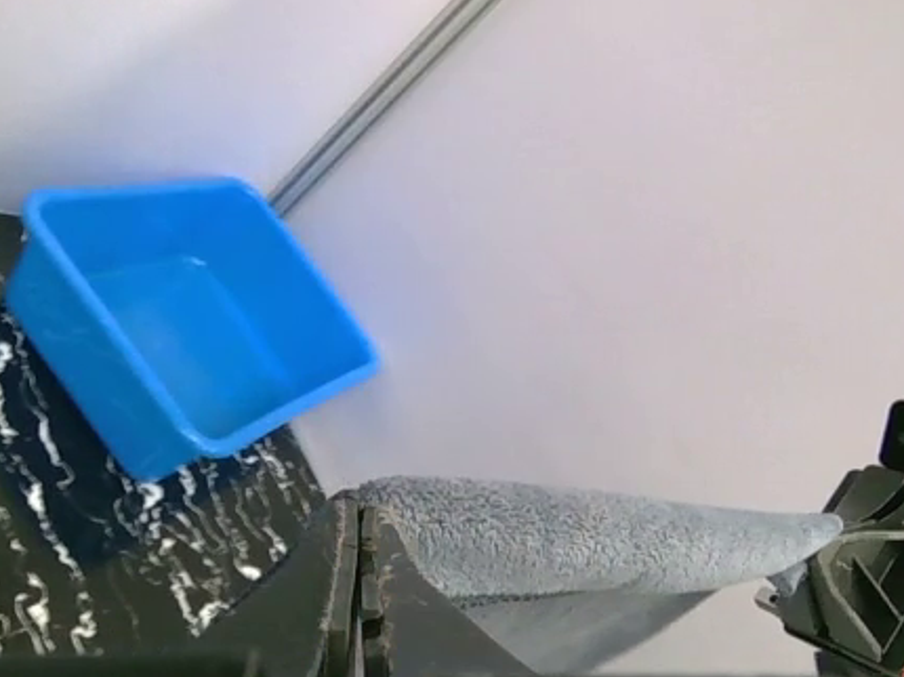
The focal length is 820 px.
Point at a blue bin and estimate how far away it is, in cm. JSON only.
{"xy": [179, 310], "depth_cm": 102.2}
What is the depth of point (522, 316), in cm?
97.4
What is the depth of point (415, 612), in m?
0.092
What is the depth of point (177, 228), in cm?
100.9
